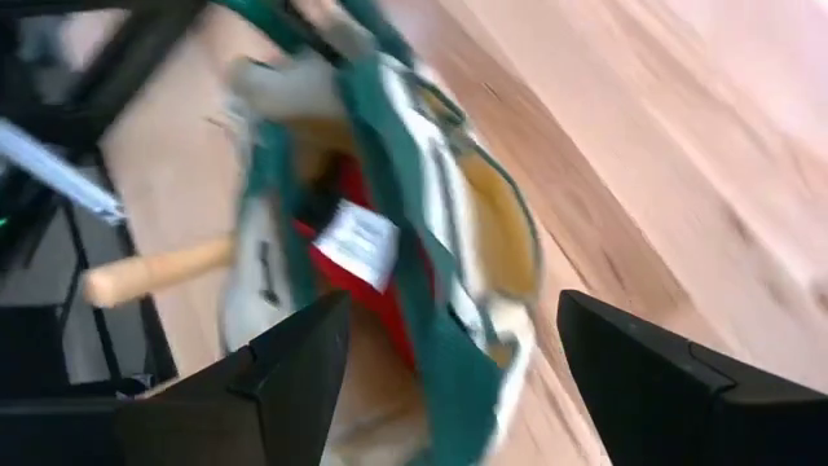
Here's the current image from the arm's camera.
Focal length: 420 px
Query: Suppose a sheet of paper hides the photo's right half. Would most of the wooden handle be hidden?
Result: no
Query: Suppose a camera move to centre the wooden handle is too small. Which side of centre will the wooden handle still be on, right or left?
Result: left
